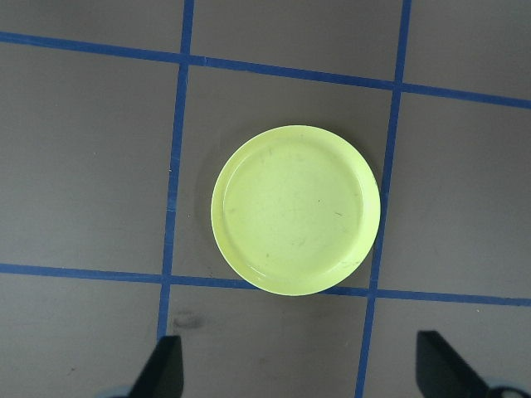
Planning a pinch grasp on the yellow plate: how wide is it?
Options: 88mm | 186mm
186mm
